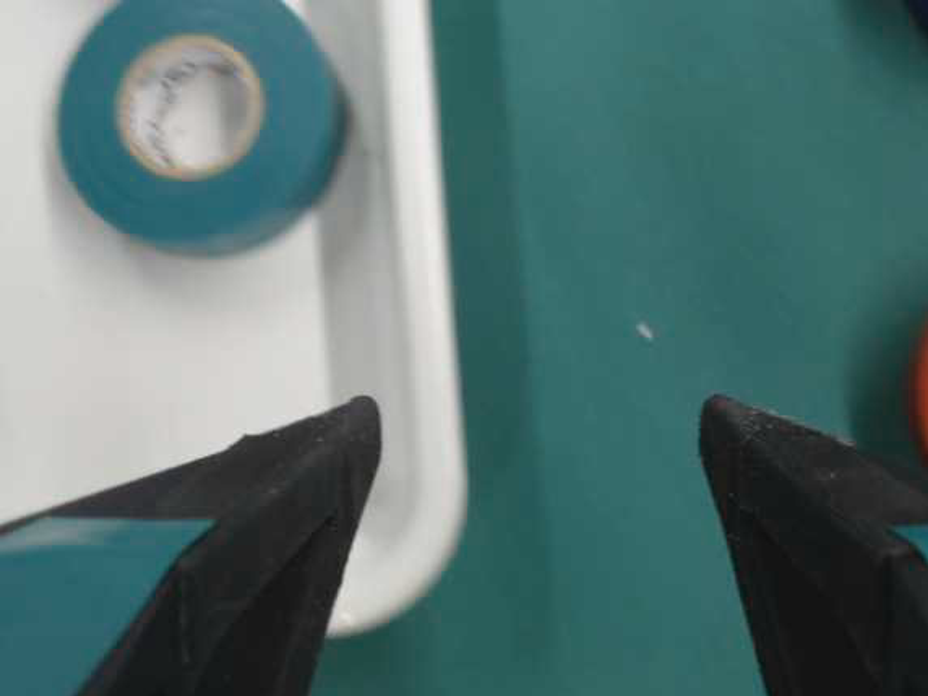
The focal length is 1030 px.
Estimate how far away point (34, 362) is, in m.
0.28
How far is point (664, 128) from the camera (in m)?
0.27
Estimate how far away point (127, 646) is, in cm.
7.2
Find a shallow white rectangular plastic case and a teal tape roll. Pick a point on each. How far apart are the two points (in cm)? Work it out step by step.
Shallow white rectangular plastic case: at (146, 356), depth ≈ 27.6 cm
Teal tape roll: at (138, 68), depth ≈ 26.5 cm
Gap in the image plane ≈ 7.4 cm
Depth gap = 27.6 − 26.5 = 1.1 cm
Distance = √(gap in the image plane² + depth gap²) = √(7.4² + 1.1²) = 7.5 cm
